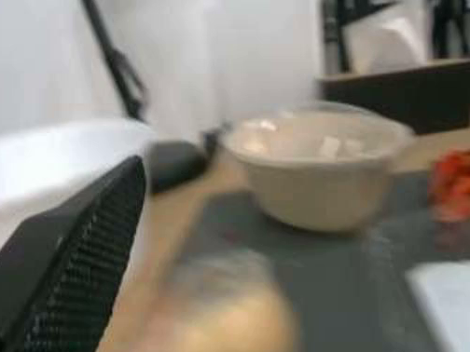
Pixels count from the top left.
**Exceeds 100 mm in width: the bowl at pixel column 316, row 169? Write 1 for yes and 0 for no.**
1

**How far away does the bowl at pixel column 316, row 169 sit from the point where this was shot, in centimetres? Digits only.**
39.1

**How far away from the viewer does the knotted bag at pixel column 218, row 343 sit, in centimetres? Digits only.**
21.2

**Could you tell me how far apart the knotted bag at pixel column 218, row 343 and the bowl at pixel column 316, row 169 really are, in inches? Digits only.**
7.6

